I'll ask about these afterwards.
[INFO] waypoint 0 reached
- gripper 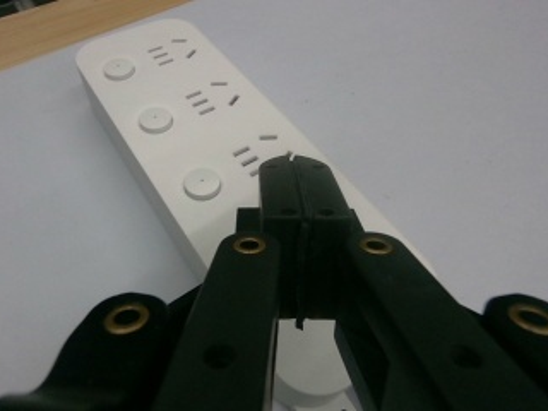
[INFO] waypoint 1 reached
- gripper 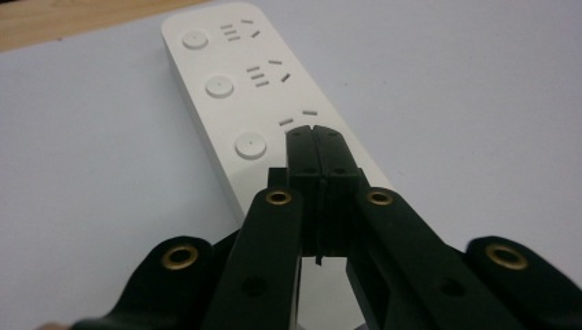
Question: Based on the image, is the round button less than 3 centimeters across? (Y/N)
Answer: Y.

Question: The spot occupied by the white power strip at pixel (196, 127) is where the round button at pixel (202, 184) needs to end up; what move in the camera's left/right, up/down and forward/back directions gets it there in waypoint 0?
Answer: 0.6 centimeters to the left, 2.6 centimeters up, 2.0 centimeters forward.

